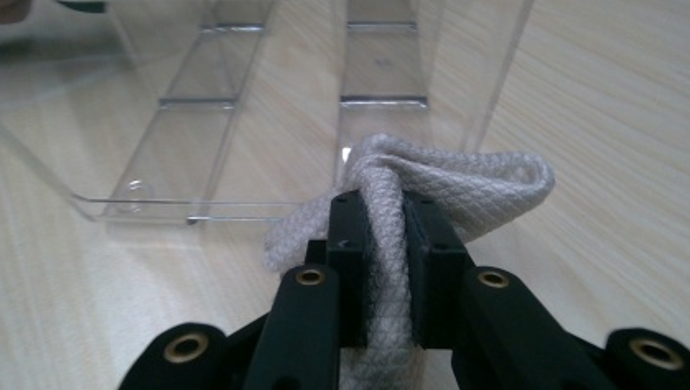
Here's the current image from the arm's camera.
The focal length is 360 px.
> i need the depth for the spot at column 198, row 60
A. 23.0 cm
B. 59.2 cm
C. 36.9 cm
A
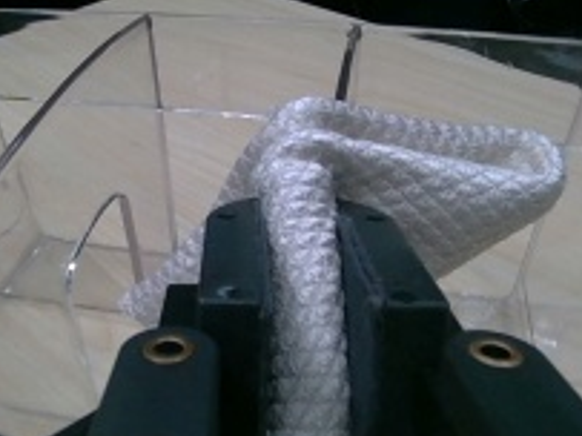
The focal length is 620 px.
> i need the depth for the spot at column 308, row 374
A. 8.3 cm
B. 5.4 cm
A
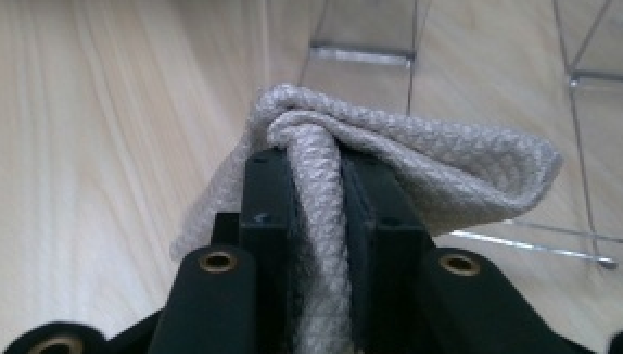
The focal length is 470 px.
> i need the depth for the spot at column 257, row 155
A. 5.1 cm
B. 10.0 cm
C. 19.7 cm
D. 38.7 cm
B
